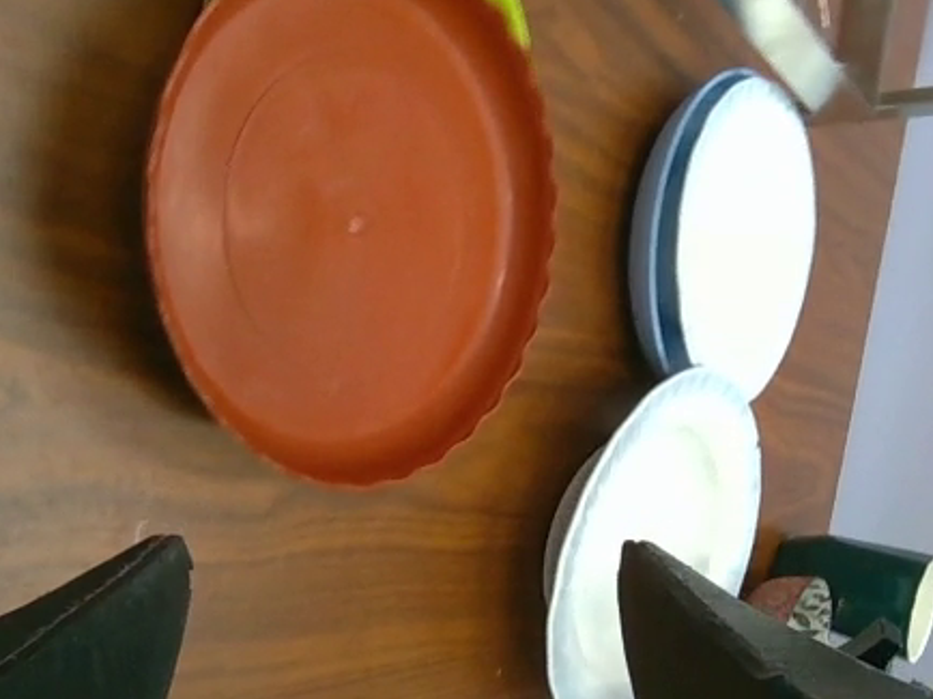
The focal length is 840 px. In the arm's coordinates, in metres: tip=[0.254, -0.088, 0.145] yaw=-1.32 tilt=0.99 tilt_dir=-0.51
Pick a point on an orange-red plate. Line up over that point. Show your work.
Orange-red plate: pixel (351, 168)
Going straight down, the gripper lands at: (64, 432)
Gap right in the image ~ 0.090 m
Gap up in the image ~ 0.079 m
Image right, in the arm's axes = (cos(yaw), sin(yaw)) = (cos(-1.32), sin(-1.32)) = (0.248, -0.969)
Image up, in the arm's axes = (-sin(yaw), cos(yaw)) = (0.969, 0.248)
Move = gap right * image right + gap up * image up = 0.090 * (0.248, -0.969) + 0.079 * (0.969, 0.248) = (0.099, -0.068) m
New position = tip + move = (0.254, -0.088) + (0.099, -0.068) = (0.353, -0.156) m
Length of the move = sqrt(0.099**2 + (-0.068)**2) = 0.120 m
Lined up to begin with (within 0.02 m)? 0.120 >= 0.02, so no
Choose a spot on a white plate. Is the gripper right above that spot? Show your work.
White plate: pixel (747, 207)
Going straight down, the gripper lands at: (64, 432)
Gap right in the image ~ 0.388 m
Gap up in the image ~ 0.079 m
Image right, in the arm's axes = (cos(yaw), sin(yaw)) = (cos(-1.32), sin(-1.32)) = (0.248, -0.969)
Image up, in the arm's axes = (-sin(yaw), cos(yaw)) = (0.969, 0.248)
Move = gap right * image right + gap up * image up = 0.388 * (0.248, -0.969) + 0.079 * (0.969, 0.248) = (0.173, -0.356) m
New position = tip + move = (0.254, -0.088) + (0.173, -0.356) = (0.427, -0.444) m
Length of the move = sqrt(0.173**2 + (-0.356)**2) = 0.396 m
Lined up (within 0.02 m)? 0.396 >= 0.02, so no
